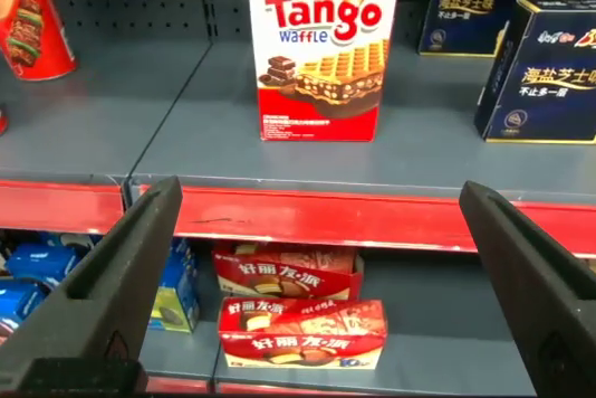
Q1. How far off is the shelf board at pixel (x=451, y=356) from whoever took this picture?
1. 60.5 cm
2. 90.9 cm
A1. 1.

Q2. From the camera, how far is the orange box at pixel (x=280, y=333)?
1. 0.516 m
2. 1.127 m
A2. 1.

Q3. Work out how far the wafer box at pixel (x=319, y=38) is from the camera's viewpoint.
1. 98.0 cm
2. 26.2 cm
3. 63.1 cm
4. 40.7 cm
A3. 2.

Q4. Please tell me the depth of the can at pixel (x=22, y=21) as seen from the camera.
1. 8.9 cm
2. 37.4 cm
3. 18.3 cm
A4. 2.

